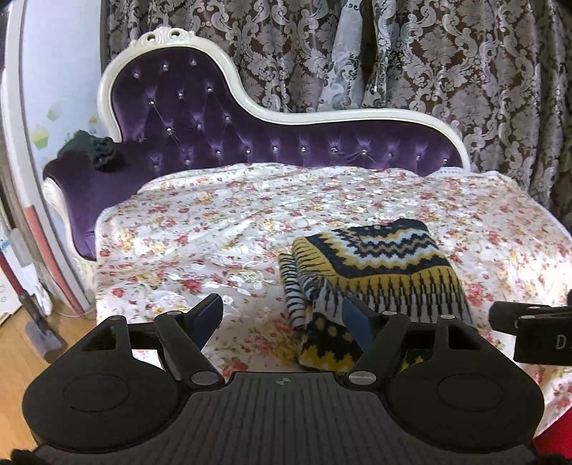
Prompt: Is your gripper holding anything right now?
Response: No, the gripper's fingers are open and not holding anything.

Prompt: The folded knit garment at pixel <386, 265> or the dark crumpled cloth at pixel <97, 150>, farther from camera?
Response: The dark crumpled cloth.

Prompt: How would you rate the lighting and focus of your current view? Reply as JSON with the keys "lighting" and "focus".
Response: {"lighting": "bright", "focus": "mostly sharp"}

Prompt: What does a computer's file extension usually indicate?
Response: The file's type or format

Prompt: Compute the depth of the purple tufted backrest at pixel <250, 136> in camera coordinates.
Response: 805 mm.

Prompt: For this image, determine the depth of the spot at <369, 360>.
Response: 68 mm.

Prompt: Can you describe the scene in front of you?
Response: I'm looking at a bed with a floral cover and a tufted purple headboard framed in white, with patterned curtains behind it. A striped knit item in yellow, black and grey lies on the bed, and a dark crumpled cloth rests on the left side of the headboard. Black gripper parts fill the bottom of the view.

